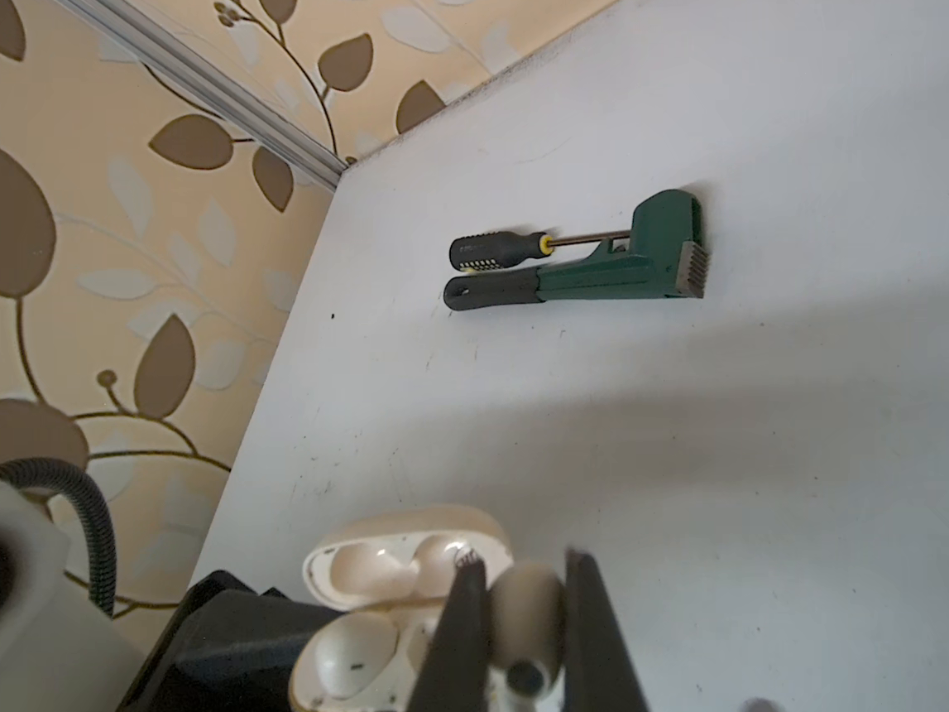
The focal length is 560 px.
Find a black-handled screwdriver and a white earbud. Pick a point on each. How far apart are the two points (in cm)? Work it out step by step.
Black-handled screwdriver: pixel (479, 252), depth ~ 43.0 cm
White earbud: pixel (357, 642), depth ~ 13.9 cm
Gap across the image ~ 10.4 cm
Depth gap = 43.0 - 13.9 = 29.1 cm
Total distance = sqrt(gap across the image**2 + depth gap**2) = sqrt(10.4**2 + 29.1**2) = 30.9 cm
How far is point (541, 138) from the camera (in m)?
0.493
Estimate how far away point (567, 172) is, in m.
0.445
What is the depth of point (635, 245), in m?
0.329
